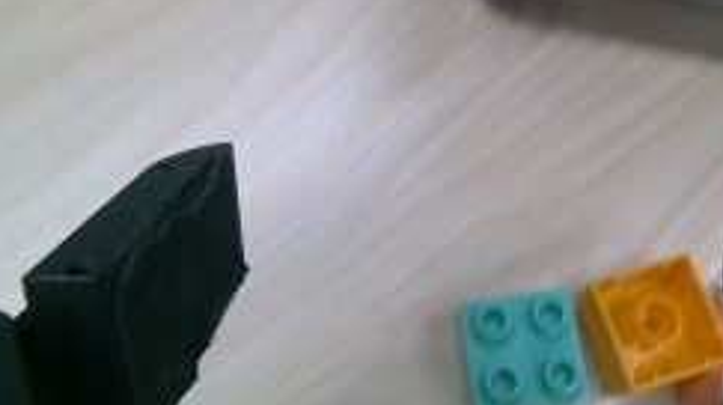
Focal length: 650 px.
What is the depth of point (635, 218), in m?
0.216
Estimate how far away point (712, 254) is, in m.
0.212
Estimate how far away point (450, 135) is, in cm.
22.6
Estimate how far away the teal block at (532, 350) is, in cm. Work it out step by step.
Real size ≈ 3.1 cm
Edge pixels: (466, 361), (578, 344)
Size in pixels = √((578 - 466)² + (361 - 344)²) = 113 px
Depth = focal length × real size / size in pixels = 650 × 3.1 / 113 = 17.8 cm
